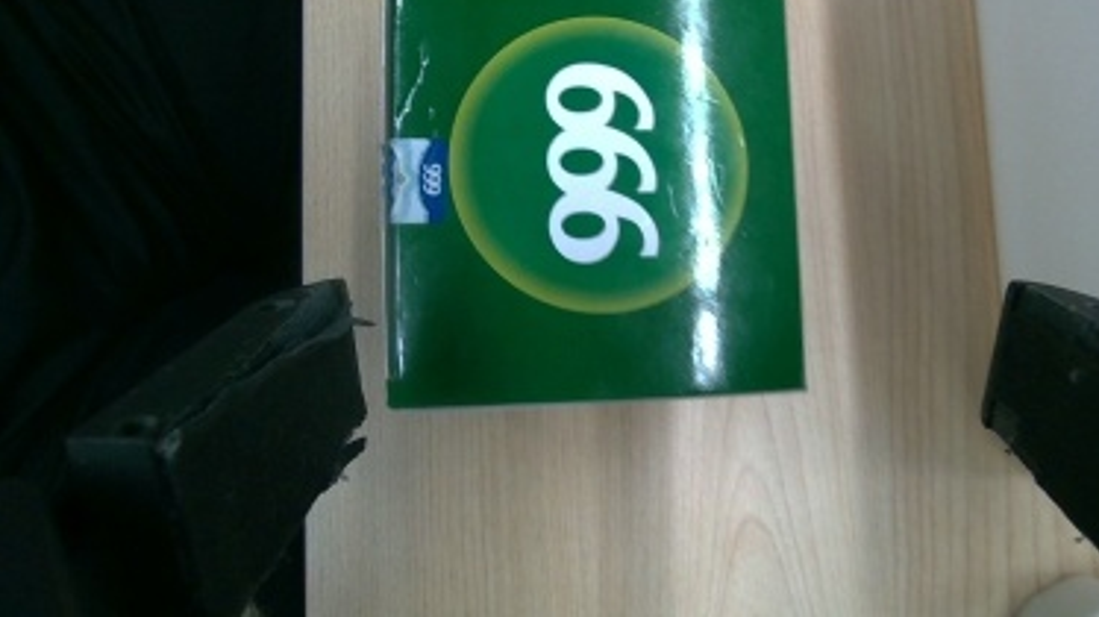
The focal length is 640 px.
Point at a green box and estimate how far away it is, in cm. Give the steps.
Location: (592, 213)
Edge pixels: (387, 173), (793, 165)
Apparent size = √((793 − 387)² + (173 − 165)²) = 406 px
Physical size ≈ 7.7 cm
Depth = focal length × physical size / apparent size = 640 × 7.7 / 406 = 12.1 cm
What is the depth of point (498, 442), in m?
0.182
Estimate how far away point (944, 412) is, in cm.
19.7
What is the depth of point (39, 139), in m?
0.262
